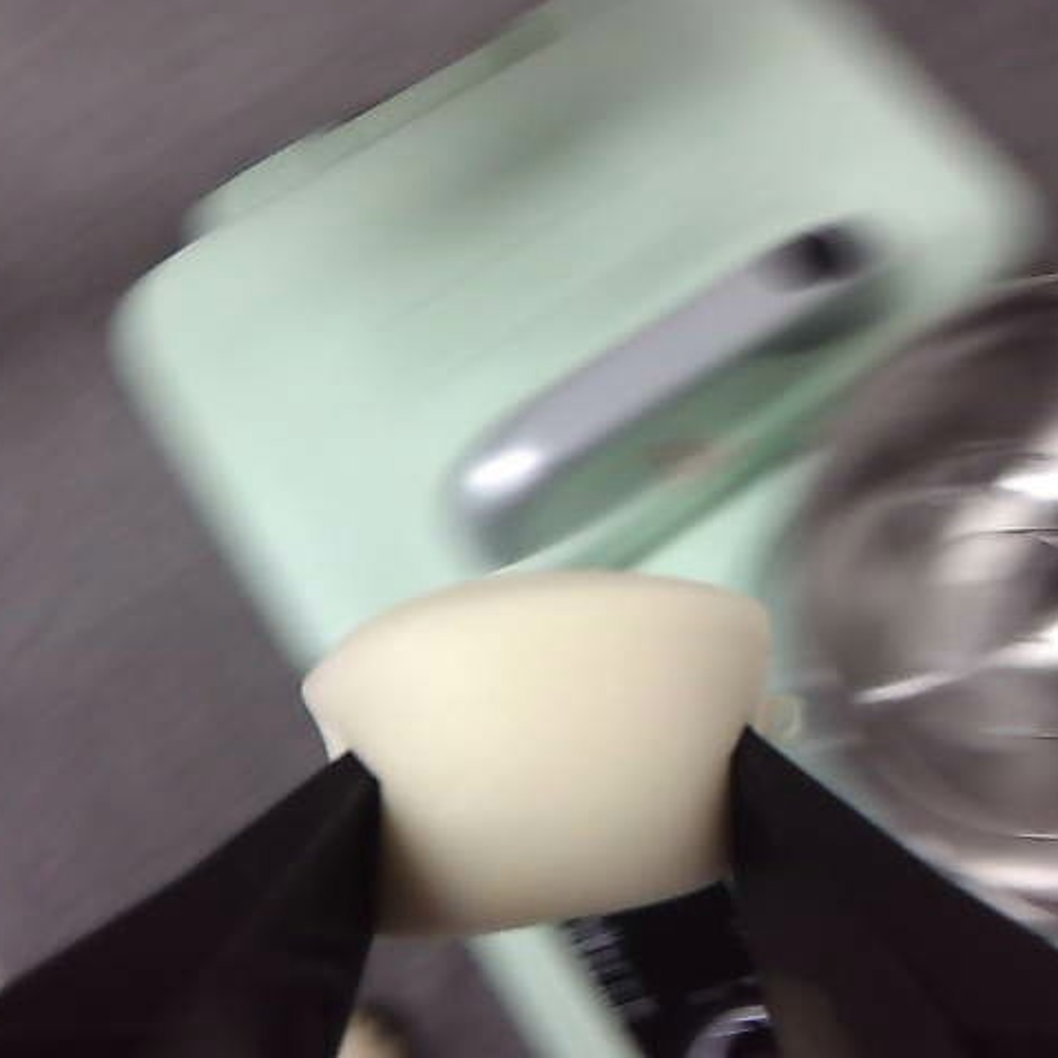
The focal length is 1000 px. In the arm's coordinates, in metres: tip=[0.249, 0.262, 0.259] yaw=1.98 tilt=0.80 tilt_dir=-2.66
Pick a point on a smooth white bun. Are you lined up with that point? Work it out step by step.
Smooth white bun: at (536, 738)
Where the gripper would land if lowered vertically: (561, 763)
Gap right in the picture: about -0.001 m
Gap up in the picture: about -0.003 m
Picture right, in the arm's axes = (cos(yaw), sin(yaw)) = (cos(1.98), sin(1.98)) = (-0.398, 0.917)
Picture up, in the arm's axes = (-sin(yaw), cos(yaw)) = (-0.917, -0.398)
Move = gap right * picture right + gap up * picture up = -0.001 * (-0.398, 0.917) + (-0.003) * (-0.917, -0.398) = (0.003, 0.000) m
Target = tip + move = (0.249, 0.262) + (0.003, 0.000) = (0.252, 0.262) m
Length of the move = sqrt(0.003^2 + 0.000^2) = 0.003 m
Lined up (within 0.02 m)? 0.003 < 0.02, so yes
